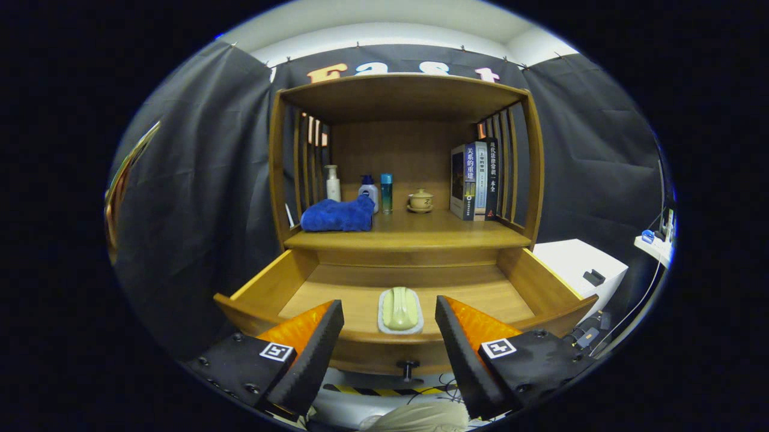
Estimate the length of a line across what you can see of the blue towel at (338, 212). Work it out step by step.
Real size ≈ 16.5 cm
Opposite edges: (302, 213), (373, 212)
Size in the image = sqrt((373 - 302)^2 + (213 - 212)^2) = 71 px
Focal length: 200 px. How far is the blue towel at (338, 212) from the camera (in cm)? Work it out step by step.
Depth = focal length * real size / size in the image = 200 * 16.5 / 71 = 46.5 cm
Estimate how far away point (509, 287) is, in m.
0.366
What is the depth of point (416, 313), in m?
0.300
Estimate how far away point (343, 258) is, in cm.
49.4
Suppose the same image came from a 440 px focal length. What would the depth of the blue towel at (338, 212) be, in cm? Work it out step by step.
Depth = focal length * real size / size in the image = 440 * 16.5 / 71 = 102.3 cm
